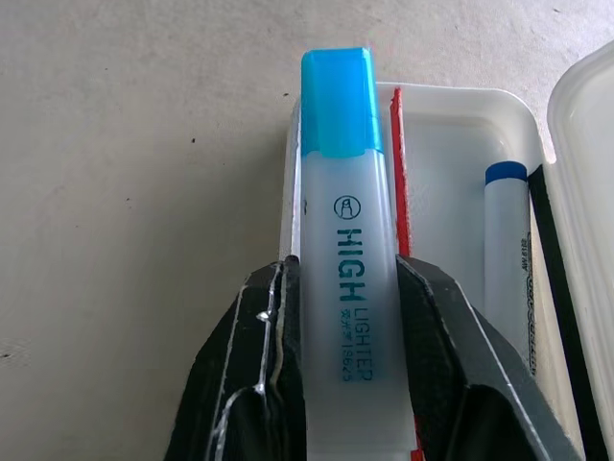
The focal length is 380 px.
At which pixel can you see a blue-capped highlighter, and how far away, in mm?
(342, 289), 89 mm

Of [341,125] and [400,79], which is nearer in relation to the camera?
[341,125]

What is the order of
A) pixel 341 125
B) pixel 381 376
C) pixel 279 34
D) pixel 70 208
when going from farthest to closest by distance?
1. pixel 279 34
2. pixel 70 208
3. pixel 341 125
4. pixel 381 376

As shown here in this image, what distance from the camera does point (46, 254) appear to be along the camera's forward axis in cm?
12.4

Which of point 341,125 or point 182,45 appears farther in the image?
point 182,45

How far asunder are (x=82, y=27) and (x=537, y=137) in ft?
0.614

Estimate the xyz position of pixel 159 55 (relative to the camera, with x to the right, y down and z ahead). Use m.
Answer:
(-0.059, -0.073, 0.155)

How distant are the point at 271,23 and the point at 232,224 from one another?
9.5 centimetres

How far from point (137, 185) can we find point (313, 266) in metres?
0.078

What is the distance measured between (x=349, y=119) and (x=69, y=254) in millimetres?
100

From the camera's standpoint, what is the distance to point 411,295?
0.081 meters

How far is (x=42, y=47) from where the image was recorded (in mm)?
155

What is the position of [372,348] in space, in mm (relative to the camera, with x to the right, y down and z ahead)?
(16, 26, 85)

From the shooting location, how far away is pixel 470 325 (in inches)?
2.58

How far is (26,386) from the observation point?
109 millimetres

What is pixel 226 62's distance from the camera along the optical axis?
0.155m

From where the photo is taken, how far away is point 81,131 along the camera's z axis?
141 mm

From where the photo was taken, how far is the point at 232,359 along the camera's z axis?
0.061 meters
